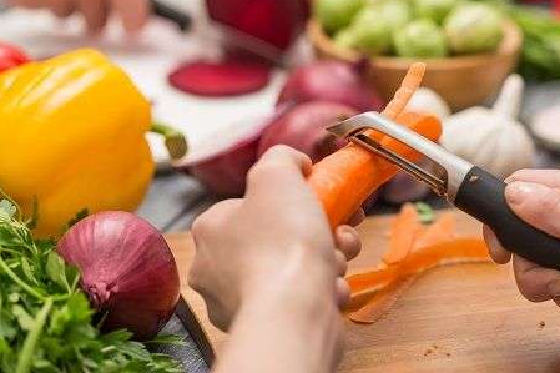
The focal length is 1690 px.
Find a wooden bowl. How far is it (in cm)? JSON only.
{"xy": [439, 71], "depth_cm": 133.4}
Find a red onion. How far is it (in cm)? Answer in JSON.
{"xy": [124, 271], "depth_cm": 99.2}
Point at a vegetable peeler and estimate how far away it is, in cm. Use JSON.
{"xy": [469, 193], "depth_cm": 96.5}
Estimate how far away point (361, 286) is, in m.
1.085
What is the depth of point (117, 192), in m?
1.127
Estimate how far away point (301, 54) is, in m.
1.493
